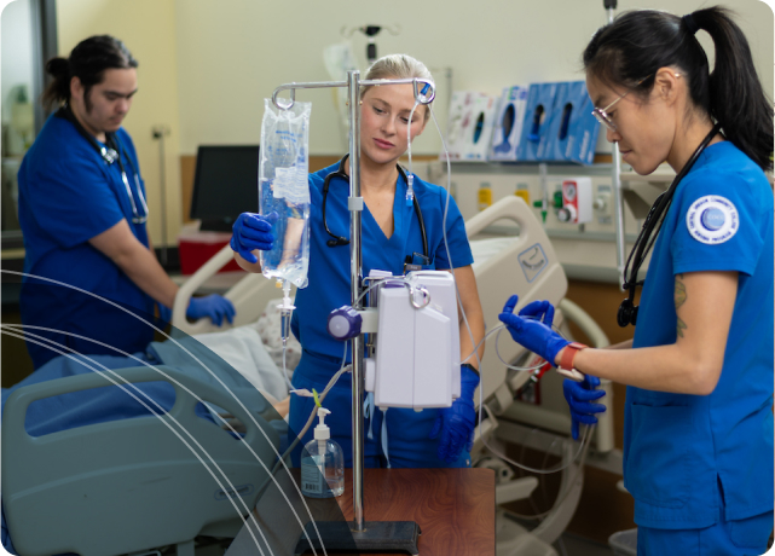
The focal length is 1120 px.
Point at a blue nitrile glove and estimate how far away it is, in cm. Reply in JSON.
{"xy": [457, 420], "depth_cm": 207.4}
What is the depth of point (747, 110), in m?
1.78
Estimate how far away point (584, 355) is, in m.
1.77
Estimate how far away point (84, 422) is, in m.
1.64
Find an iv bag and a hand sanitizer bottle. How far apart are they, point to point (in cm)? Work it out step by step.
Iv bag: pixel (285, 191), depth ≈ 190.5 cm
Hand sanitizer bottle: pixel (322, 463), depth ≈ 189.9 cm
Gap across the image ≈ 46.4 cm
Depth gap = 190.5 - 189.9 = 0.6 cm
Straight-line distance = √(gap across the image² + depth gap²) = √(46.4² + 0.6²) = 46.4 cm
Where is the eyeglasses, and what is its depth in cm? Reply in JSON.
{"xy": [605, 110], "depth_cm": 181.9}
